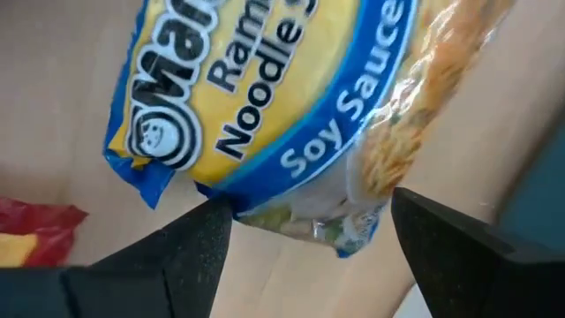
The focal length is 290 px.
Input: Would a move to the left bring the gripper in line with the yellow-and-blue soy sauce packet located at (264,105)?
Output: Yep.
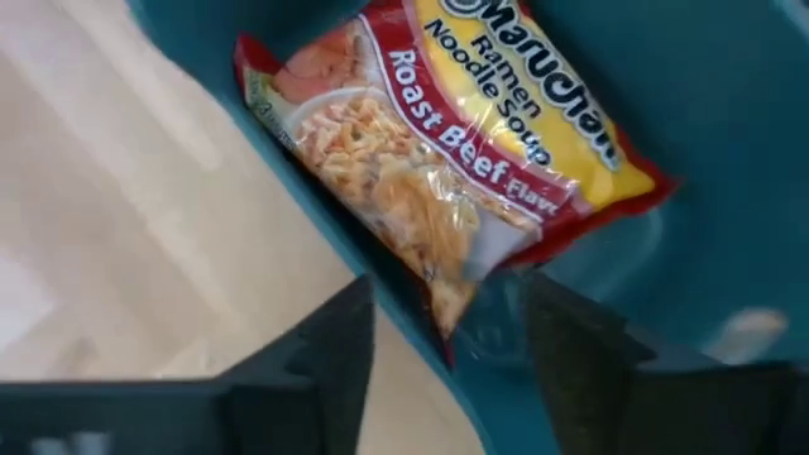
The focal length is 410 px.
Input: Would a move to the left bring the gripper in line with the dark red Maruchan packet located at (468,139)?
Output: Nope.
